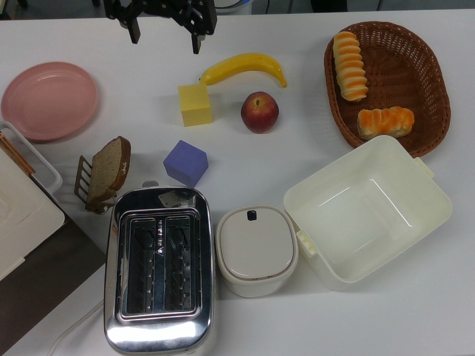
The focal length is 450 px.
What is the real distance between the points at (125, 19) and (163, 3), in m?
0.079
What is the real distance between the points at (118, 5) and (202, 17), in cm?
12.9
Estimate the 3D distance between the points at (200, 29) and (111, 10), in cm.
12.3
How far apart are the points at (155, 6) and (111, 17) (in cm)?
7.4
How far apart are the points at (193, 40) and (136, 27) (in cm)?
9.1
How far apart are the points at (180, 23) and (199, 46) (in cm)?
5.3
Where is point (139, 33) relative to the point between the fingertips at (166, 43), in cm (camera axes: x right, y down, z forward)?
-4.1, -1.6, 0.0
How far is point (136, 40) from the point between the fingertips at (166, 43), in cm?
4.4
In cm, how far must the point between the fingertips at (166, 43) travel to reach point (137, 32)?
4.4
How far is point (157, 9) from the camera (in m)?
0.603
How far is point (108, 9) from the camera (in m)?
0.618
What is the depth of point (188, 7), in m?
0.617
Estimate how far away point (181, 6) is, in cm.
59.0
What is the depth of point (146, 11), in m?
0.609
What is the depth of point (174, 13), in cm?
59.6
